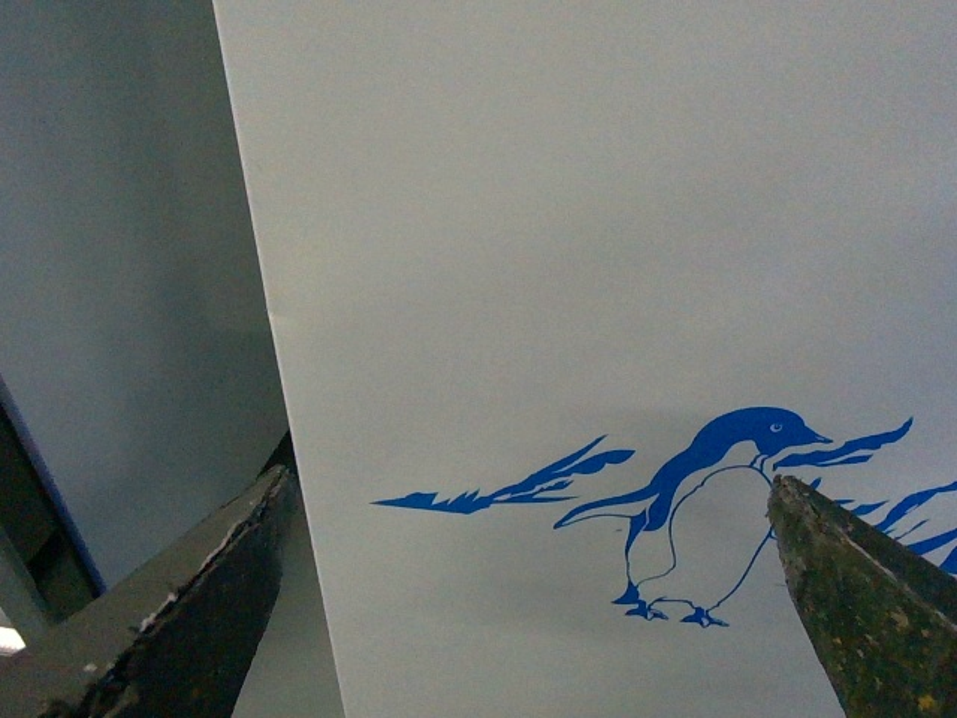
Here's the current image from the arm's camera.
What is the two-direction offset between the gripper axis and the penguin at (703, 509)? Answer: 83 mm to the right and 101 mm down
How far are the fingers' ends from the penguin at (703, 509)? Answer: 167 mm
